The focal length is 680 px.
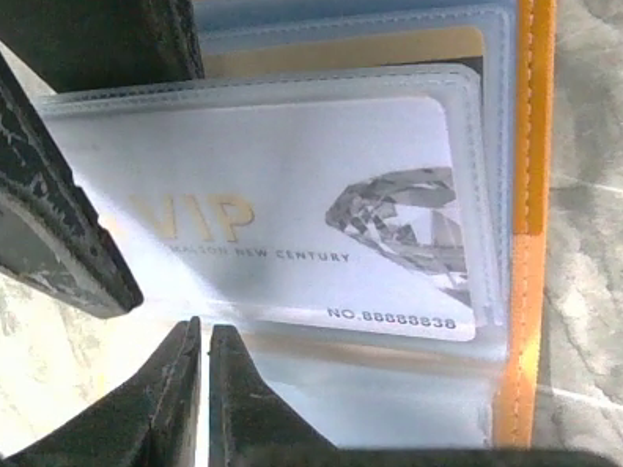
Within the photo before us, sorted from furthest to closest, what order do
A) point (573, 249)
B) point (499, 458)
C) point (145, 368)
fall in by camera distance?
1. point (573, 249)
2. point (145, 368)
3. point (499, 458)

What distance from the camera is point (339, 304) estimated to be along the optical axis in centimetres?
13.1

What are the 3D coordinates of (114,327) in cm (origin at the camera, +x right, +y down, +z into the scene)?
(-5.4, 2.6, 18.0)

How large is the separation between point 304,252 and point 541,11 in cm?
5.6

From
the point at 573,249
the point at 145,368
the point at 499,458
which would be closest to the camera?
the point at 499,458

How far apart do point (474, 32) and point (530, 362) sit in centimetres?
6.3

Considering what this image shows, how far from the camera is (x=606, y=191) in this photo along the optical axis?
0.417 ft

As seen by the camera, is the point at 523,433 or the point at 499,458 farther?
the point at 523,433

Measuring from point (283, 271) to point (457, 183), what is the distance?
0.037m

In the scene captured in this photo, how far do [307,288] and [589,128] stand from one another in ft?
0.187

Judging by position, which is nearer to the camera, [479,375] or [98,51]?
[98,51]

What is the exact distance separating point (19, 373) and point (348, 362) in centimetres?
11.5

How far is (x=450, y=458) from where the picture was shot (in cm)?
3.4

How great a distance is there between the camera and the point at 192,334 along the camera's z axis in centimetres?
13.4

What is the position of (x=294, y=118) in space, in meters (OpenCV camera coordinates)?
(-0.003, -0.019, 0.114)

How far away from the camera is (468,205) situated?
114 mm

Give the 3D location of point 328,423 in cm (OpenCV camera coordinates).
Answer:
(0.3, 3.9, 14.1)

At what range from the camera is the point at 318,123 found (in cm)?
11.3

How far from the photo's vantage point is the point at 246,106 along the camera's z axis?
0.115 m

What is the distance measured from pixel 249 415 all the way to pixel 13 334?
13.4 cm

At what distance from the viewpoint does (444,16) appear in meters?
0.117

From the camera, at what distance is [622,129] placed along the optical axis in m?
0.124

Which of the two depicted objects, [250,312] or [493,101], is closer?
[493,101]
